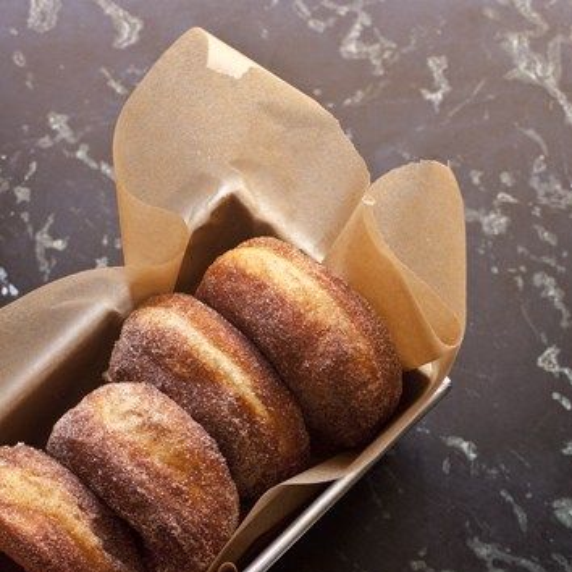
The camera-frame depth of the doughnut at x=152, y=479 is 37.3 inches.
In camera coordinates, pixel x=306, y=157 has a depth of 39.2 inches.
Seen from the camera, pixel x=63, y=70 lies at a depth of 44.1 inches.
